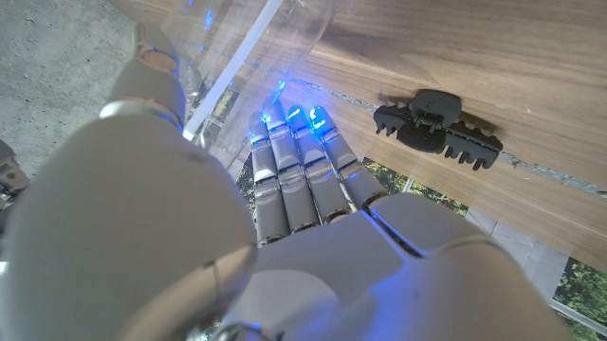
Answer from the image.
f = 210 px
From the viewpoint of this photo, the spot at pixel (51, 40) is 20.9 in away.
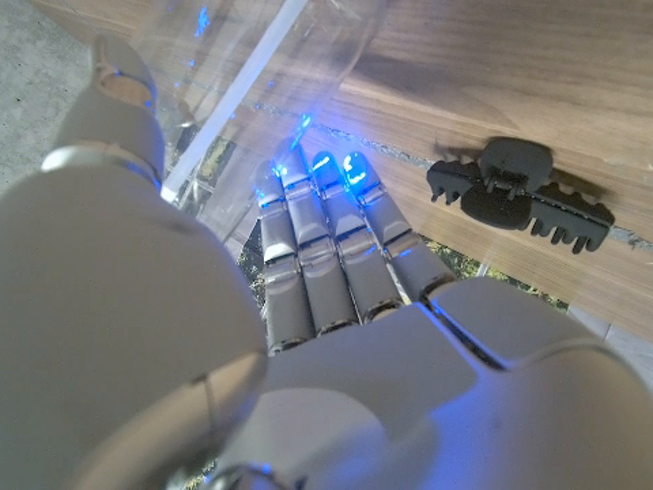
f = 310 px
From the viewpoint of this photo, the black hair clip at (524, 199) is 6.8 in away.
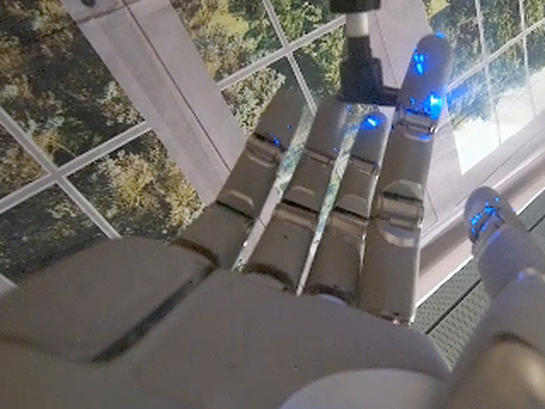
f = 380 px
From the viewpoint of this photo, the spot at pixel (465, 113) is 28.8 in away.
